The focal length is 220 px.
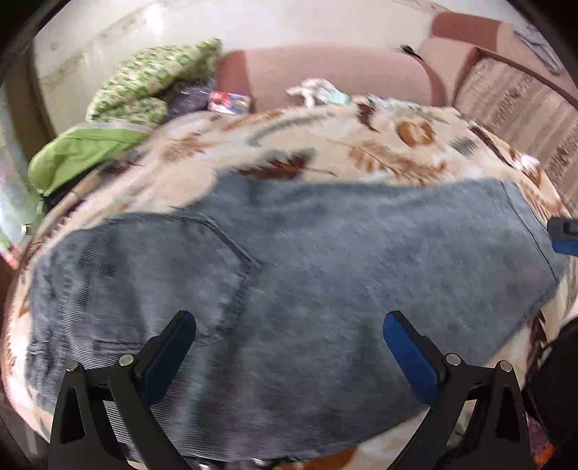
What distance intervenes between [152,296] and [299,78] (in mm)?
633

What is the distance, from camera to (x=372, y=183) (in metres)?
0.215

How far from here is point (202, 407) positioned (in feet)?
0.287

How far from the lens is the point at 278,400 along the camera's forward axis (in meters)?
0.095

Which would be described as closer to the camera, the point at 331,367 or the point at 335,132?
the point at 331,367

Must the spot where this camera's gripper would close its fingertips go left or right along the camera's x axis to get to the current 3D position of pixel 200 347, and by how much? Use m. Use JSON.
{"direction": "left", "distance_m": 0.052}

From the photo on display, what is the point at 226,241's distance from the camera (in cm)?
16.6

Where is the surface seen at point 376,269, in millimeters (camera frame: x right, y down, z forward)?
(62, 14, 146)

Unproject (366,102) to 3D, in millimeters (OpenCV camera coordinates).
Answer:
(218, -408, 493)

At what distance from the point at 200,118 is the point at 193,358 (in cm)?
56.9

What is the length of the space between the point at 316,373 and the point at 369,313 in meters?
0.049

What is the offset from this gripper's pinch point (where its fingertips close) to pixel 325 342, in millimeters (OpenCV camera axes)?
(21, 18, -14)

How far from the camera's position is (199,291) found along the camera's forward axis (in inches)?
5.48

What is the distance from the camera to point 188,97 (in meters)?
0.501

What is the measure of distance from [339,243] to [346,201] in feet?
0.183

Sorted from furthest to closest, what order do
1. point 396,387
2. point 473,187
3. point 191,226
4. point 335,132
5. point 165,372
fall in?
point 335,132, point 473,187, point 191,226, point 396,387, point 165,372

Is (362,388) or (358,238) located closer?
(362,388)

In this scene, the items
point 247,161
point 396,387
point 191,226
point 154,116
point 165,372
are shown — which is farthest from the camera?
point 154,116

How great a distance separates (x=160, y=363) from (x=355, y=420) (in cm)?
9.6

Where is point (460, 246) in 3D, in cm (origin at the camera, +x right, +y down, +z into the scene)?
(14.9, -0.3, 15.0)

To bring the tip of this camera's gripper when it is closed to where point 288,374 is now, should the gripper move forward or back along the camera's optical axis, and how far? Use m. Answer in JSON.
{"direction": "back", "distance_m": 0.026}

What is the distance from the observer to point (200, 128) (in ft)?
1.438

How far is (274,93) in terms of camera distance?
1.645 feet

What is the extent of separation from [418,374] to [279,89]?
2.155 feet

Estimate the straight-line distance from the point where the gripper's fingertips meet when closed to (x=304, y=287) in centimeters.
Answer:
2.0

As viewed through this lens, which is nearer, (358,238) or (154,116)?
(358,238)

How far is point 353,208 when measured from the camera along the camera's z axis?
195mm
